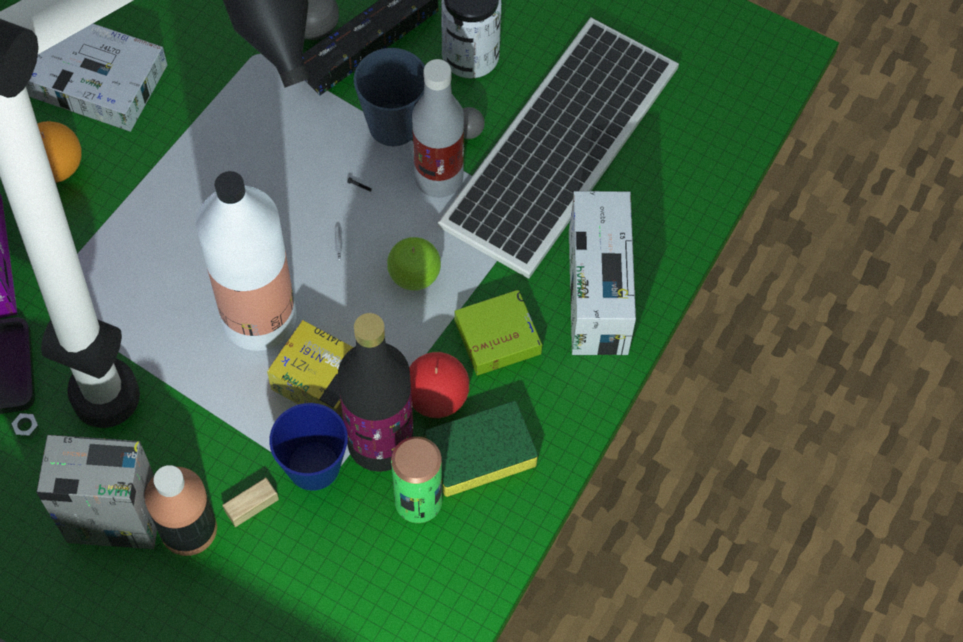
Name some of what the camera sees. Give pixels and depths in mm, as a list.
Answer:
- sponge (483, 447): 1983 mm

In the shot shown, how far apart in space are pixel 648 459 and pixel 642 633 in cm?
28.8

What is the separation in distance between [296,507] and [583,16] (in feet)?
2.463

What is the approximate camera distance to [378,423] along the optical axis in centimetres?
187.8

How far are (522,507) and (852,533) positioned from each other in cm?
98.6

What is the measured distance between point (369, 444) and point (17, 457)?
41.0 cm

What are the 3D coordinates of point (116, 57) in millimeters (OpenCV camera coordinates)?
(-453, -327, 2195)

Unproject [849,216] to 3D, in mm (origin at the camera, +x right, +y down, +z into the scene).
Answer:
(635, -180, 3055)

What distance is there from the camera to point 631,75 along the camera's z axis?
2.223 metres

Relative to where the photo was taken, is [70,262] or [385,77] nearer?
[70,262]

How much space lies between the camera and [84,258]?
2119 mm

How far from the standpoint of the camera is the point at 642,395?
2903 millimetres

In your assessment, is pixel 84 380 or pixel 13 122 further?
pixel 84 380

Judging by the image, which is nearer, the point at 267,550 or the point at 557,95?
the point at 267,550

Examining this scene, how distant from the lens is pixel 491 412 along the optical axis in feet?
6.568

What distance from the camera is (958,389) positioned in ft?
9.565

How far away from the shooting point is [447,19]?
2.144 meters

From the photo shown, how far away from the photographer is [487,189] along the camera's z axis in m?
2.152
